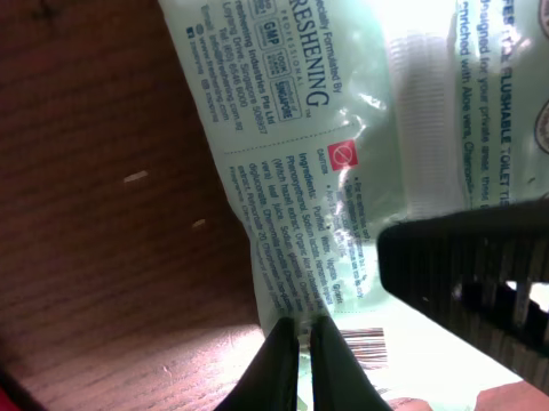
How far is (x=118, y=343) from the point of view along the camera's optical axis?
9.6 cm

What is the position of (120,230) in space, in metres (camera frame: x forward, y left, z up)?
(0.089, 0.036, -0.006)

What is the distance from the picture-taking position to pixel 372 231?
0.078m

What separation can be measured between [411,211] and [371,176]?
0.041ft

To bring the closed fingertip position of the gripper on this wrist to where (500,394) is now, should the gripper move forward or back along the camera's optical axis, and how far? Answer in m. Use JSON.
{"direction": "forward", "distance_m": 0.037}

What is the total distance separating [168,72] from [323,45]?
0.120 ft

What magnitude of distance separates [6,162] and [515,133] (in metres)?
0.102

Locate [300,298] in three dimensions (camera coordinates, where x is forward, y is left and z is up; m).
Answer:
(0.087, -0.006, -0.022)

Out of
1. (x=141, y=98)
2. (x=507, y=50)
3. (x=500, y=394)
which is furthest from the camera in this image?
(x=500, y=394)

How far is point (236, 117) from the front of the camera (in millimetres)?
70

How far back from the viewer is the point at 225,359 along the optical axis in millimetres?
104

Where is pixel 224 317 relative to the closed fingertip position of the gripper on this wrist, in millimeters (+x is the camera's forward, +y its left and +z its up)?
(5, 19, 4)

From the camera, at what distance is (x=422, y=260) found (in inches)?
2.49

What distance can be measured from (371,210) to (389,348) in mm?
41

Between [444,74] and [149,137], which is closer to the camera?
[444,74]

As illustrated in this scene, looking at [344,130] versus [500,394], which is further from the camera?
[500,394]

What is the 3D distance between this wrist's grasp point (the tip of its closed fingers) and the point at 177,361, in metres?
0.033

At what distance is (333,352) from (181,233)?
4.5cm

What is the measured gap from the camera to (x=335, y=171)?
71 mm

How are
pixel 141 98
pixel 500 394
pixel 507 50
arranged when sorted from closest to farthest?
1. pixel 507 50
2. pixel 141 98
3. pixel 500 394

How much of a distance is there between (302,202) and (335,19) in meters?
0.034

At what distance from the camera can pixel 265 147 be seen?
7.1 cm

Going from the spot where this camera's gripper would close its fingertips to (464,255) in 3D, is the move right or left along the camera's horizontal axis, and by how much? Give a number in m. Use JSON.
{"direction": "right", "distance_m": 0.024}

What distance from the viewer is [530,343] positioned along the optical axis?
2.30 inches

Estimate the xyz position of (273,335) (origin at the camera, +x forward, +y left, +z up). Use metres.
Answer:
(0.081, 0.000, -0.028)

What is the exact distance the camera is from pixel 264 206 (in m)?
0.077

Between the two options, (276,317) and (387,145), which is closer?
(387,145)
